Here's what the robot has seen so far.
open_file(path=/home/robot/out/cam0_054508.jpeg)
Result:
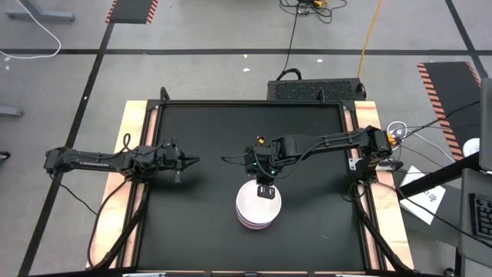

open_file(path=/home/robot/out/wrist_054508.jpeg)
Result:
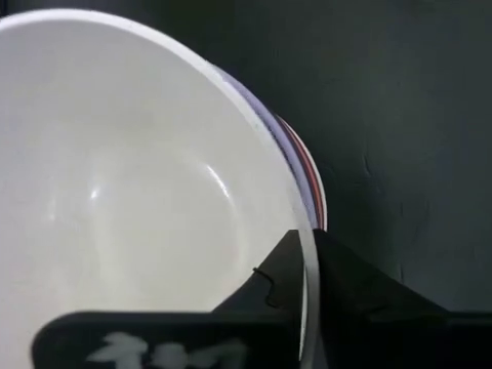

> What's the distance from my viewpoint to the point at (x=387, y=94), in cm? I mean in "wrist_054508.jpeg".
22.1
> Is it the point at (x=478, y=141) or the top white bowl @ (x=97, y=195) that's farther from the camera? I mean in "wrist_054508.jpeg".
point at (x=478, y=141)
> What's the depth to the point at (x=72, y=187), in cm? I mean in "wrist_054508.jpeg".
15.9
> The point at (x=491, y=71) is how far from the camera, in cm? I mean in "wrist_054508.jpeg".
20.1
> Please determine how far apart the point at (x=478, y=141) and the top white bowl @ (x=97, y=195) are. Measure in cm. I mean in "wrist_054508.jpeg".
22.8
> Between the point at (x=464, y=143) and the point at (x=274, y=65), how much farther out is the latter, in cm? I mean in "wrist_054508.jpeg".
3.7
